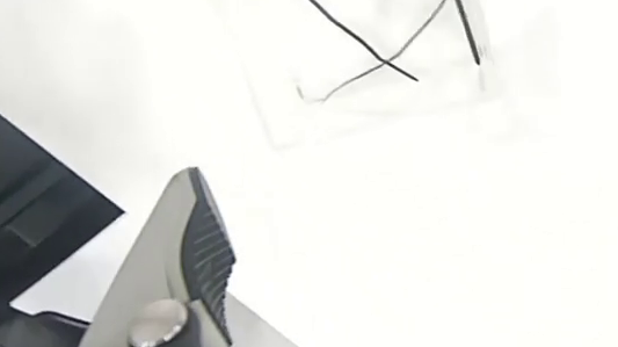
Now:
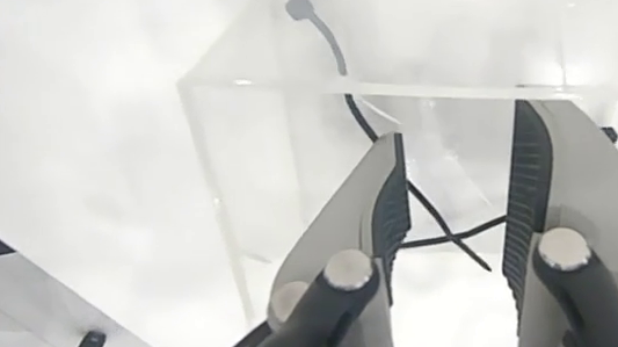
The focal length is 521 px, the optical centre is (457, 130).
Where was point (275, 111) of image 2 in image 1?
[197, 14]
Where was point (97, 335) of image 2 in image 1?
out of view
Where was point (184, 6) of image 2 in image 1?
out of view
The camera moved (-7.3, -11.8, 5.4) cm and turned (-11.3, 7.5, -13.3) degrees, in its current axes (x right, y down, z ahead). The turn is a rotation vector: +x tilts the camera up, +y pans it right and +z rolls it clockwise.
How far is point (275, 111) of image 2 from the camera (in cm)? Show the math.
Match in image 1: (197, 14)
Lens distortion: small
Without the rotation = (197, 14) rotated by (11.3, -7.5, 13.3) degrees = (133, -191)
Shift in y = -191 - 111 = -302 px
Pixels from centre = -191 - 130 = -321 px
Depth = (focal length · move down - pixels from centre · move ahead) / shift = (521 · (-11.8) - (-321) · 5.4) / (-302) = (-6147.8 - (-1733.4)) / (-302) = -4414.4 / (-302) = 14.6 cm
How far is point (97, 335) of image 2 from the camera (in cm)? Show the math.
Match in image 1: out of view, so can't triangulate
Depth ≈ 127.1 cm
